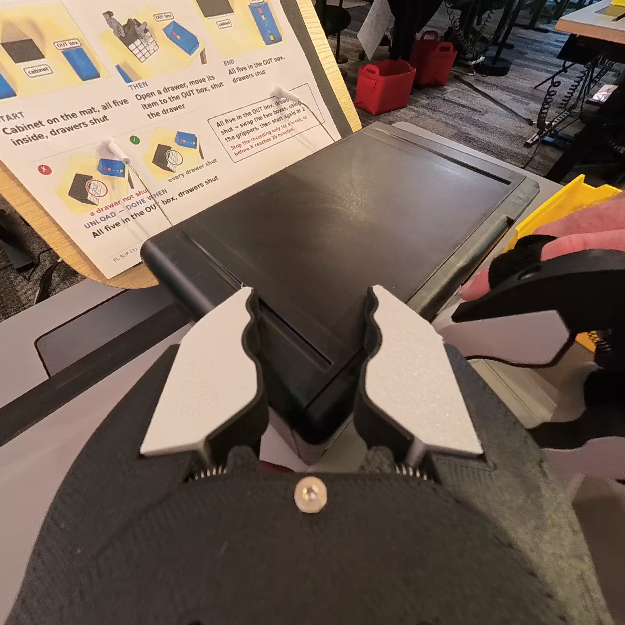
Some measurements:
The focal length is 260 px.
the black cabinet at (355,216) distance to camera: 17.9 cm
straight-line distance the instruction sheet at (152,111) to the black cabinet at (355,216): 18.9 cm
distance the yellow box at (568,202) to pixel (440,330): 52.3 cm
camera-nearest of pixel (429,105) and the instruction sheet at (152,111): The instruction sheet at (152,111)
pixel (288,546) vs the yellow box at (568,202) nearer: Pixel (288,546)
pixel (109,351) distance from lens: 35.4 cm
